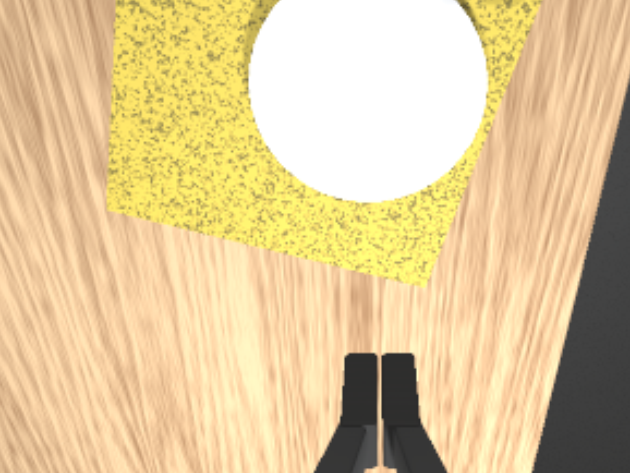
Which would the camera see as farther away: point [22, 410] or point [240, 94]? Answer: The more distant is point [22, 410].
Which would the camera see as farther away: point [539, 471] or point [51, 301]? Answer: The more distant is point [539, 471].
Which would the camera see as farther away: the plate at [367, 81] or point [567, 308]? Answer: The more distant is point [567, 308].
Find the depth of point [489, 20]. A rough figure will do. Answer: Depth: 14 inches.
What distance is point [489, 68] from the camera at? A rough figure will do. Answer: Point [489, 68] sits about 14 inches away.
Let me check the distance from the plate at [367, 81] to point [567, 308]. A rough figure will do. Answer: Roughly 11 inches.
